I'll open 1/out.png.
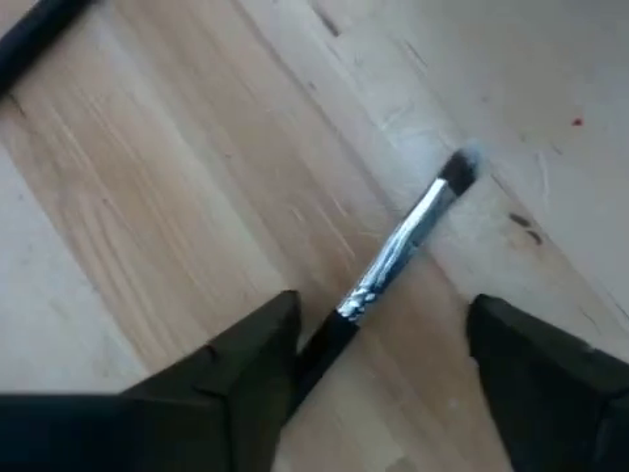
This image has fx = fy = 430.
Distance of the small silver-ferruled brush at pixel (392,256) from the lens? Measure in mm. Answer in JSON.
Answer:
{"value_mm": 94}
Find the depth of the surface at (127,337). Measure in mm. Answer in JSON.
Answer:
{"value_mm": 106}
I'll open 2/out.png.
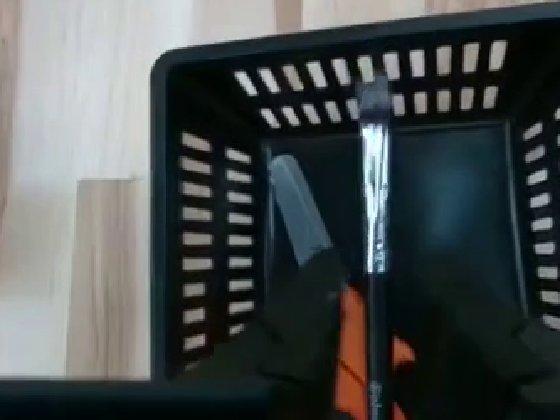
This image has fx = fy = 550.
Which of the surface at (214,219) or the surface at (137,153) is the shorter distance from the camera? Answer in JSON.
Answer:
{"value": "surface at (214,219)"}
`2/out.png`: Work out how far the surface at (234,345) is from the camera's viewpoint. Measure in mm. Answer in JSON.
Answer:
{"value_mm": 68}
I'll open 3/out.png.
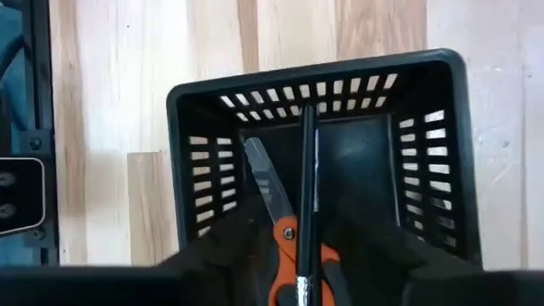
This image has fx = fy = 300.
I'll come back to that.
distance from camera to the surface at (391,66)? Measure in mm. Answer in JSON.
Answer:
{"value_mm": 105}
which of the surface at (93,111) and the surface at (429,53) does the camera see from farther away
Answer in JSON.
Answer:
{"value": "surface at (93,111)"}
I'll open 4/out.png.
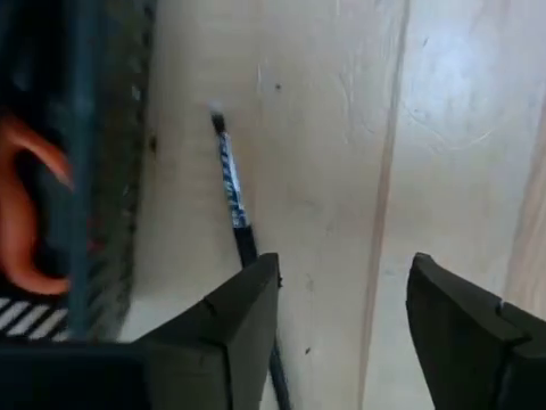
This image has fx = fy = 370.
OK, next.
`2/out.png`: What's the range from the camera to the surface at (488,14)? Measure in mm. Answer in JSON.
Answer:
{"value_mm": 122}
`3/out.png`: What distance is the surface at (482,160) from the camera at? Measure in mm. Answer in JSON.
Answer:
{"value_mm": 149}
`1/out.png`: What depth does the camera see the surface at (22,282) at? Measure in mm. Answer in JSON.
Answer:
{"value_mm": 110}
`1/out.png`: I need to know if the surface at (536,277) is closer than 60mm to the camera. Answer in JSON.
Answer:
{"value": false}
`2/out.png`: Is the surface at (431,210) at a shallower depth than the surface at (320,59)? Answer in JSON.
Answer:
{"value": false}
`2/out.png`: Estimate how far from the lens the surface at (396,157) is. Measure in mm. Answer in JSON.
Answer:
{"value_mm": 177}
